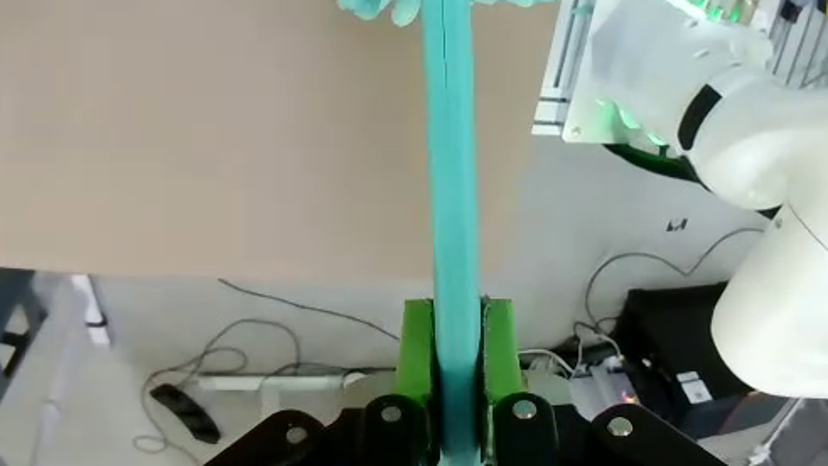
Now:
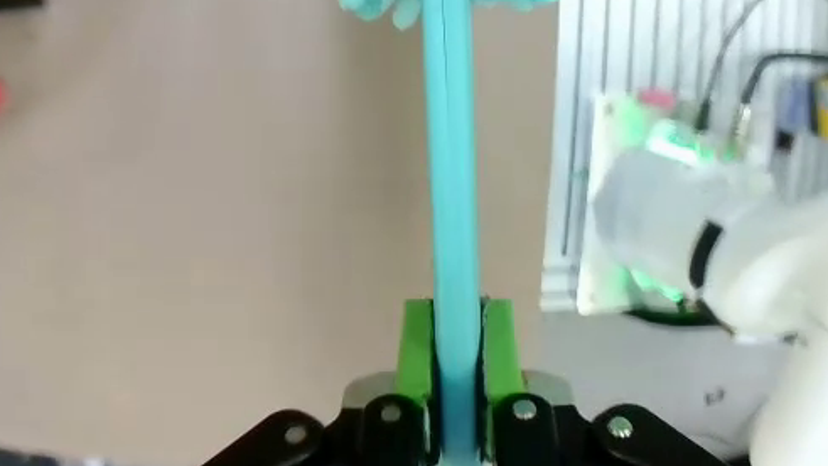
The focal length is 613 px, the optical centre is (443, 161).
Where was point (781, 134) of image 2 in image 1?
[788, 3]
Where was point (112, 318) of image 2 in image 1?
[106, 137]
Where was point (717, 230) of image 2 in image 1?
[714, 97]
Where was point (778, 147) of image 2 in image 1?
[783, 15]
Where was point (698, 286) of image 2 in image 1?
[686, 148]
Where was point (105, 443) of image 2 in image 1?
[97, 258]
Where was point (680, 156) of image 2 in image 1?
[686, 8]
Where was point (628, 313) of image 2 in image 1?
[610, 148]
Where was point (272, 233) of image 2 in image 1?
[272, 54]
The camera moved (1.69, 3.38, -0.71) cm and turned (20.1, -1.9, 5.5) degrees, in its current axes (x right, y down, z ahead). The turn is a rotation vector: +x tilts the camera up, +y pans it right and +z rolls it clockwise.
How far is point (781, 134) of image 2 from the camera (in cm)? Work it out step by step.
Same point in image 1: (788, 3)
Lens distortion: too large to triangulate
Depth ≈ 66.9 cm
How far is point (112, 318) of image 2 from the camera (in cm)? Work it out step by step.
Same point in image 1: (106, 137)
Lens distortion: too large to triangulate
Depth ≈ 43.7 cm
